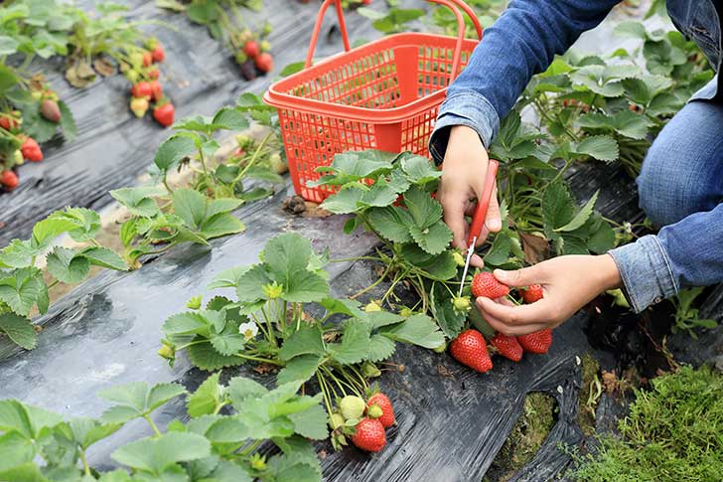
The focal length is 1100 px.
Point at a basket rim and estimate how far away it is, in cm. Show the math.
Position in the image: (357, 111)
Edges: (267, 103), (476, 46)
Size in pixels = √((476 - 267)² + (103 - 46)²) = 217 px
Physical size ≈ 25.9 cm
Distance from the camera = focal length · physical size / size in pixels = 1100 · 25.9 / 217 = 131.3 cm
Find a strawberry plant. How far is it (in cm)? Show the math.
Position in the image: (296, 329)
Edges: (189, 303), (441, 343)
Size in pixels = √((441 - 189)² + (343 - 303)²) = 255 px
Physical size ≈ 25.1 cm
Distance from the camera = focal length · physical size / size in pixels = 1100 · 25.1 / 255 = 108.3 cm
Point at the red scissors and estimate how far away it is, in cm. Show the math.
Position in the image: (480, 216)
Edges: (458, 295), (495, 160)
Size in pixels = √((495 - 458)² + (295 - 160)²) = 140 px
Physical size ≈ 14.8 cm
Distance from the camera = focal length · physical size / size in pixels = 1100 · 14.8 / 140 = 116.3 cm
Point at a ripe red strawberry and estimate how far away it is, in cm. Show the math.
Position in the image: (471, 351)
Edges: (458, 336), (488, 370)
Size in pixels = √((488 - 458)² + (370 - 336)²) = 45 px
Physical size ≈ 4.8 cm
Distance from the camera = focal length · physical size / size in pixels = 1100 · 4.8 / 45 = 117.3 cm
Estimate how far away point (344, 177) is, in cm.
119.3
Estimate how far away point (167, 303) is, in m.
1.211
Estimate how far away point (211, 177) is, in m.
1.507
